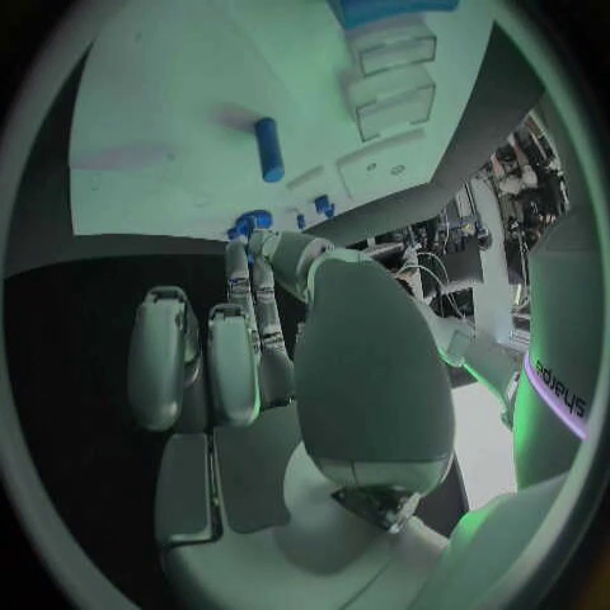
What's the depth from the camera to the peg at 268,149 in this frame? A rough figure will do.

91 mm

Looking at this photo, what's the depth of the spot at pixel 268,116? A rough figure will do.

94 mm

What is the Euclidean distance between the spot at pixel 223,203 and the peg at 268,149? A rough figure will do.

129 mm

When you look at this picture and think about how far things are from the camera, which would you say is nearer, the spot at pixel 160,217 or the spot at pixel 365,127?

the spot at pixel 365,127

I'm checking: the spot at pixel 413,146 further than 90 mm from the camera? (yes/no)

yes

